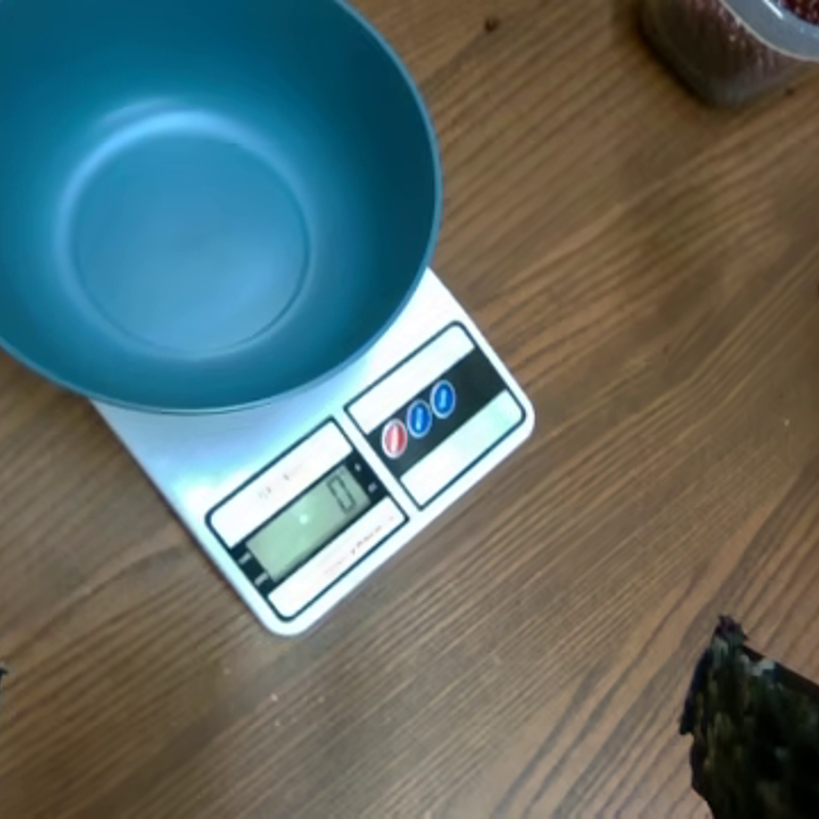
Is the target, the white scale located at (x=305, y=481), left or right of where the fingers are? Use a full sentence. To bring the tool in line with the white scale, nudge it left.
Is the target, the blue bowl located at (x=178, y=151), left or right of where the fingers are? Use a full sentence. To bring the tool in line with the blue bowl, nudge it left.
How far forward until the jaws are level with the blue bowl? Use a full sentence. The fingertips would come level with the blue bowl after a forward move of 24.8 cm.
How far forward, along the gripper's axis, is the white scale from the tips of the jaws? Use a full sentence. Along the gripper's pointing direction, the white scale lies ahead of the fingertips by 19.0 cm.
